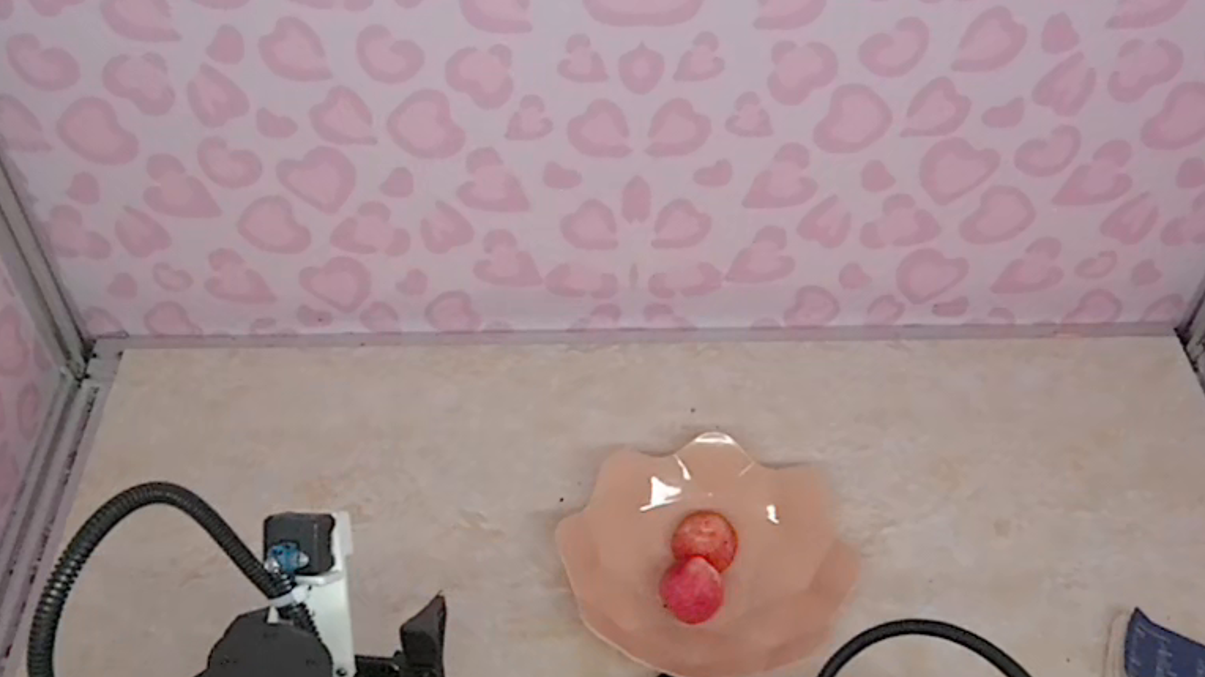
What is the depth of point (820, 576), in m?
1.013
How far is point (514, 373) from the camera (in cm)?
121.2
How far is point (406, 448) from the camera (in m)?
1.151
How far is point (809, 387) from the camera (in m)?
1.200
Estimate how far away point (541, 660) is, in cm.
100.0
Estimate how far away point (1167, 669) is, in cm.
96.4
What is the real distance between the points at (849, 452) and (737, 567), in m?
0.194
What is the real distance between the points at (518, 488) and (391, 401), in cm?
17.4
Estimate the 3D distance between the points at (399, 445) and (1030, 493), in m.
0.601
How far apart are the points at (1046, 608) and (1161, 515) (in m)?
0.166
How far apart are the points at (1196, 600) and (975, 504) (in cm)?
20.0
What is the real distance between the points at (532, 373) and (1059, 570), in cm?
53.5
